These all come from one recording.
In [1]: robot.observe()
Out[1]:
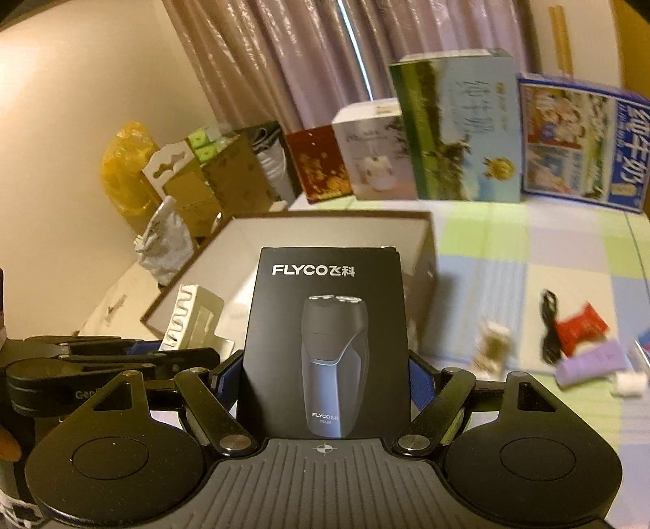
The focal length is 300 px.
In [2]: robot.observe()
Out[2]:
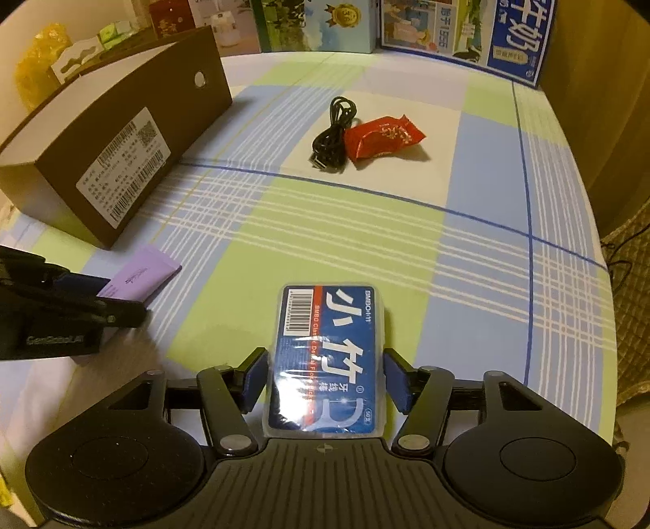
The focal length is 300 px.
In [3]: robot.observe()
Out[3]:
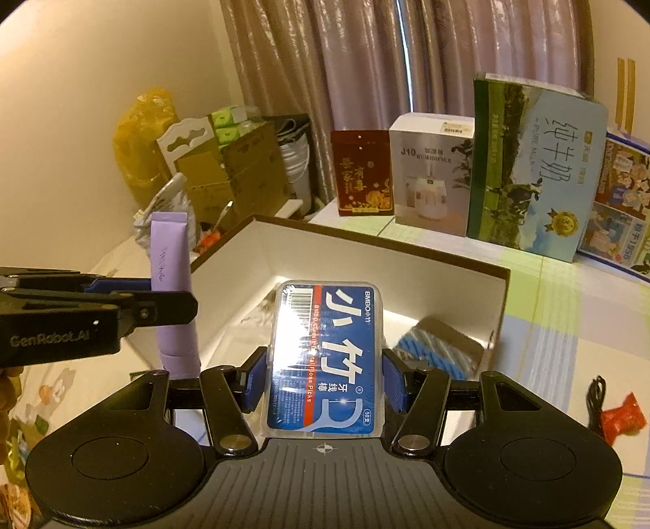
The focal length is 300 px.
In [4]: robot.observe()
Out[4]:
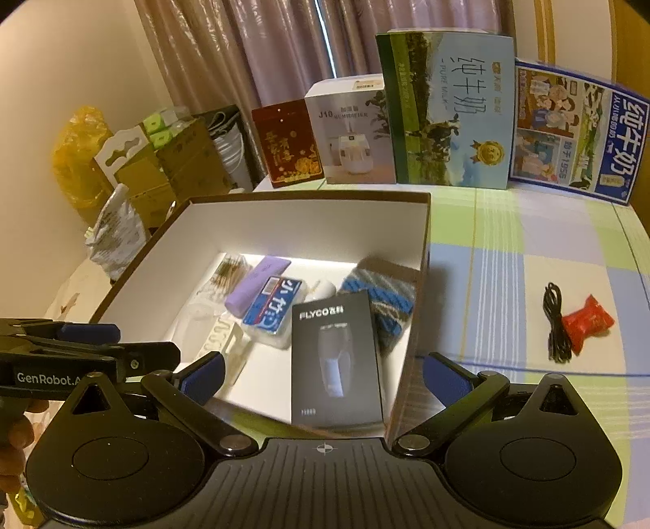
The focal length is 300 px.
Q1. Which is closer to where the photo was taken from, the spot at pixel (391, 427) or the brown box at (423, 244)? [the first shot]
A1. The spot at pixel (391, 427).

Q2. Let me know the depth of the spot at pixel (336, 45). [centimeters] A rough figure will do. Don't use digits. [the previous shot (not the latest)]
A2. One hundred eight centimetres.

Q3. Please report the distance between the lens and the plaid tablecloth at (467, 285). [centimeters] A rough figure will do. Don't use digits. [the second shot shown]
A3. Nineteen centimetres.

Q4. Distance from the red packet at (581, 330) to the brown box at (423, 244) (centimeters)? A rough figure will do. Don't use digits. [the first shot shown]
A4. Twenty-two centimetres.

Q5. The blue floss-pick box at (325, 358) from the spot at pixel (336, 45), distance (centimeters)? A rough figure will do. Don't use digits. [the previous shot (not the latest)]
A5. One hundred forty-six centimetres.

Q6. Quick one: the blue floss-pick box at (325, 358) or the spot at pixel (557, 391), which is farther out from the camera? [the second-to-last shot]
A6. The spot at pixel (557, 391).

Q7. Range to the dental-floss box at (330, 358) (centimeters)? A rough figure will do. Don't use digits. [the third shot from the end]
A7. Thirteen centimetres.

